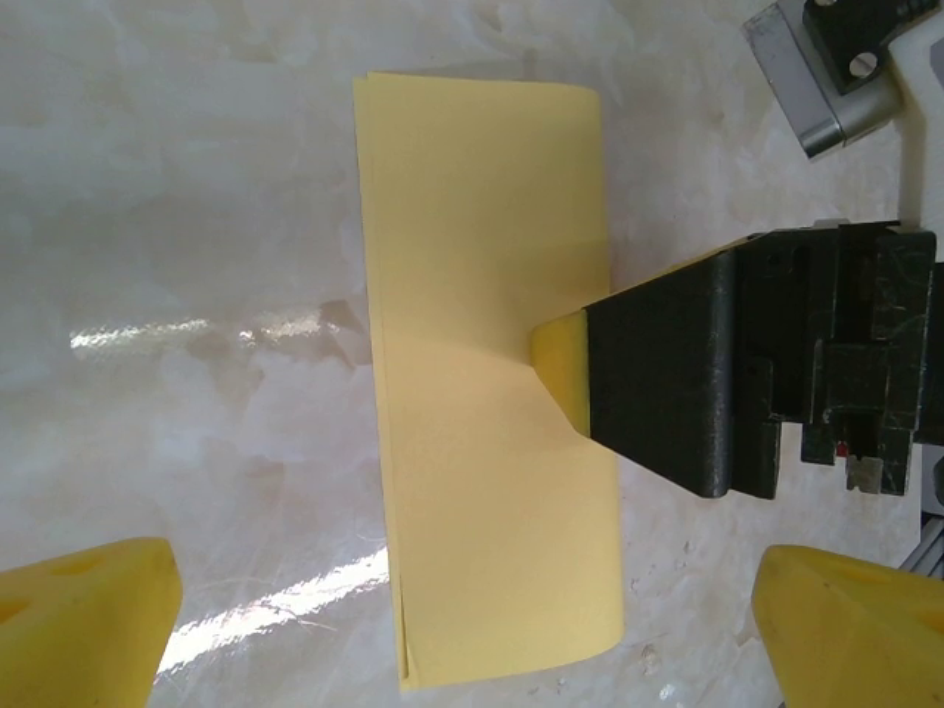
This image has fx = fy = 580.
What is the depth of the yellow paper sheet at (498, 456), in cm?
20.6
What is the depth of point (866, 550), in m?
0.47
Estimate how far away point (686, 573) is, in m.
0.29
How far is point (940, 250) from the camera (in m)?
0.12
